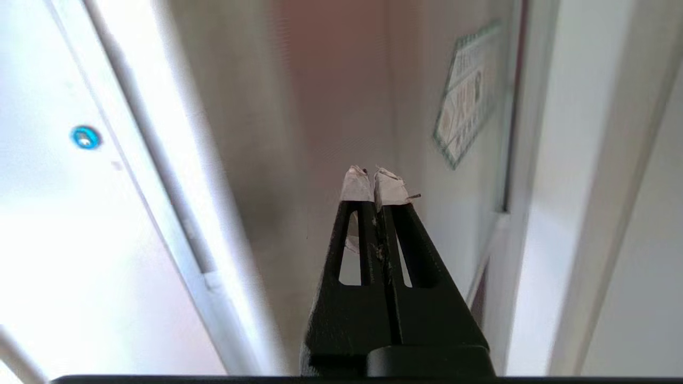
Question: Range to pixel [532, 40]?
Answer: 535 millimetres from the camera.

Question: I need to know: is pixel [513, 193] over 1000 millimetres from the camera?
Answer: no

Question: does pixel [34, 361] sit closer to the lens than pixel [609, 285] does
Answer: no

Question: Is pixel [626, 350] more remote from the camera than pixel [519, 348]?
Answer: no

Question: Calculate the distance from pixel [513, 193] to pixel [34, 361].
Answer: 1386 millimetres or so.

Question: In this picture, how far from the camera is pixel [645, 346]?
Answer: I'd say 548 millimetres.

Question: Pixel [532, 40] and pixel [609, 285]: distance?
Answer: Approximately 418 millimetres.

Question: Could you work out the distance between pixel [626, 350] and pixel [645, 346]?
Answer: Looks like 28 millimetres.

